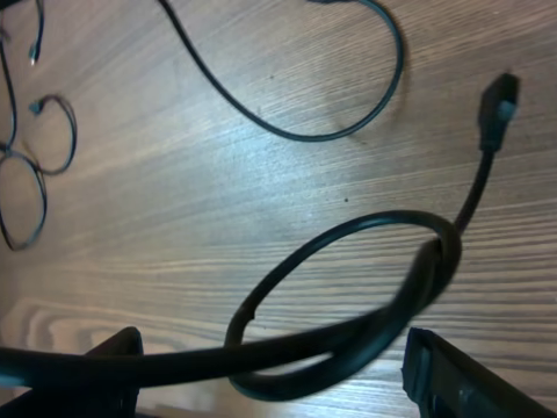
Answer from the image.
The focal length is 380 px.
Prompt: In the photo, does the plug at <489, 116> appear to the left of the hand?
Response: no

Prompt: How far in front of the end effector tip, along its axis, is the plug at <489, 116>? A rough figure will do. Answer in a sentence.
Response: In the pointing direction, the distance still to close between the jaws and the plug at <489, 116> is 21 cm.

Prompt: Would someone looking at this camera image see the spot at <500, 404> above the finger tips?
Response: No.

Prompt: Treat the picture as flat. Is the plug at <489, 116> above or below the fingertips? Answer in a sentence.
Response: The plug at <489, 116> appears above the fingertips in the picture.

